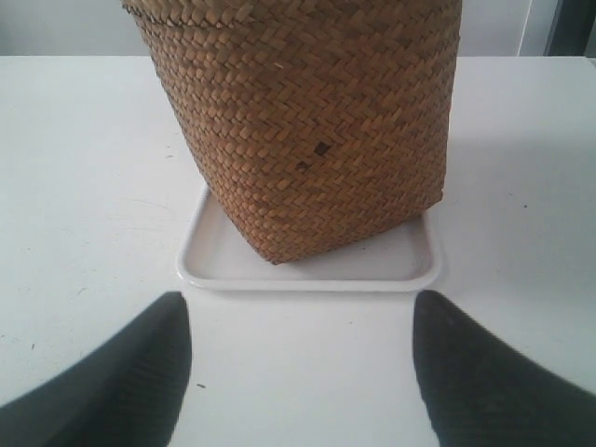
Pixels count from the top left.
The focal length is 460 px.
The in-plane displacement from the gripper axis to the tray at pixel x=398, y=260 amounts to 8.0 cm right and 8.9 cm down.
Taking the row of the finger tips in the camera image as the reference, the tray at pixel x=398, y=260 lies above it.
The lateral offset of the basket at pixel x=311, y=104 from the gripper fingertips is 1.1 cm right.
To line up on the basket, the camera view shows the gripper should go up.
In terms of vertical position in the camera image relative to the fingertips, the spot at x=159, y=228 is further up.
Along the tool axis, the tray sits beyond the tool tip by 20.9 cm.
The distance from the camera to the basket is 25.9 cm.
